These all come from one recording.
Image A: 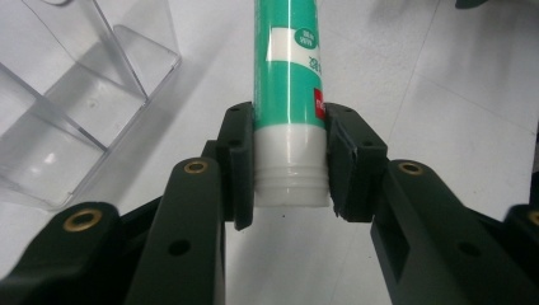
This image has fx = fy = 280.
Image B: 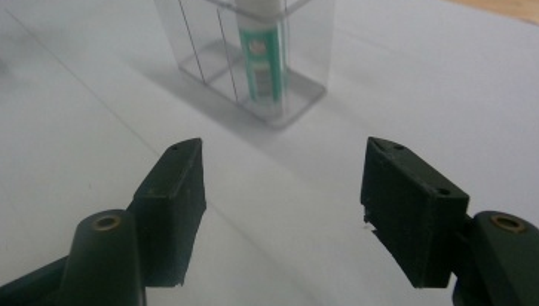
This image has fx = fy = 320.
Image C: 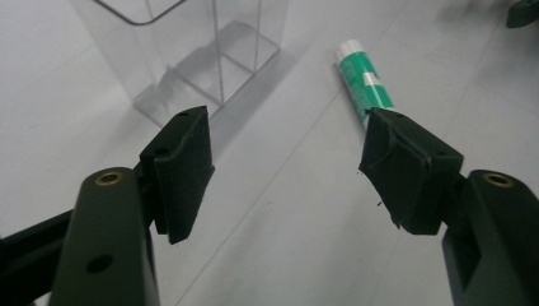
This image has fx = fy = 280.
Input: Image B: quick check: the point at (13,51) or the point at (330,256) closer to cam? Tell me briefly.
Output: The point at (330,256) is the nearer one.
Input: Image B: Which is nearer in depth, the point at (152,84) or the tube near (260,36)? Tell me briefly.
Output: Closer: the tube near (260,36)
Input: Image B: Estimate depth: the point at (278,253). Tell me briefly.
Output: 17.5 centimetres, roughly.
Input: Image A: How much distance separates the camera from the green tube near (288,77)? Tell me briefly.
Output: 8.3 centimetres.
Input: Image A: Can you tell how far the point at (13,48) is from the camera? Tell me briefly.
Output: Close to 18.3 centimetres.
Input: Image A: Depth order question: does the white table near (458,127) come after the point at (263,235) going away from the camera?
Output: yes
